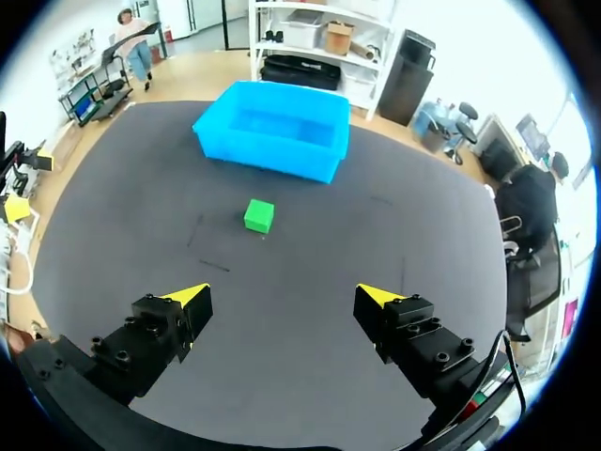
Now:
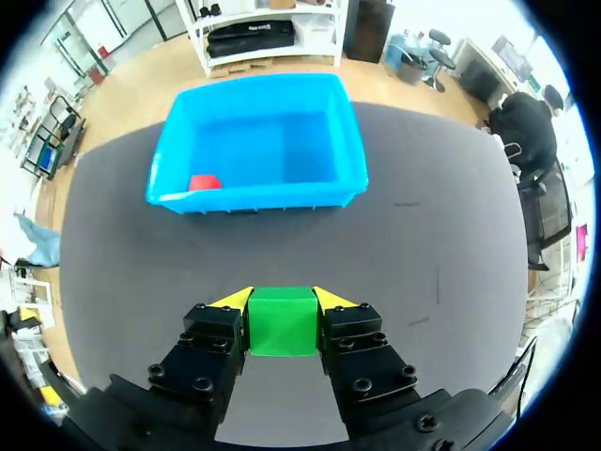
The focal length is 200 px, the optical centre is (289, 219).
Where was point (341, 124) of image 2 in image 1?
[341, 128]
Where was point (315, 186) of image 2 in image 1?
[308, 147]
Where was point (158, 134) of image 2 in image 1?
[207, 108]
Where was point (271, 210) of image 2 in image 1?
[274, 173]
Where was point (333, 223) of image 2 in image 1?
[317, 194]
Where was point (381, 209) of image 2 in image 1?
[359, 197]
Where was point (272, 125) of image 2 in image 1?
[294, 124]
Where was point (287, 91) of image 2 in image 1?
[312, 103]
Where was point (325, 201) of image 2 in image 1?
[315, 172]
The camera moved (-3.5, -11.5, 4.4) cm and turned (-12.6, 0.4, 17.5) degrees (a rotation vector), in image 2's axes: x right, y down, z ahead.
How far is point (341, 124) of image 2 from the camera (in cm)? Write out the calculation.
In image 1: (341, 128)
Lens distortion: too large to triangulate
Depth ≈ 20.8 cm
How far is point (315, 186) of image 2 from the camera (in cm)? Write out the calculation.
In image 1: (308, 147)
Lens distortion: small
With the camera's turn undone = (308, 147) rotated by (12.6, -0.4, -17.5) degrees = (276, 90)
Disparity in y = 90 − 186 = -96 px
Pixels from centre = 90 − 219 = -129 px
Depth = (focal length × move down − pixels from centre × move ahead) ÷ disparity = (200 × (-11.5) − (-129) × 4.4) ÷ (-96) = (-2300 − (-567.6)) ÷ (-96) = -1732.4 ÷ (-96) = 18.0 cm
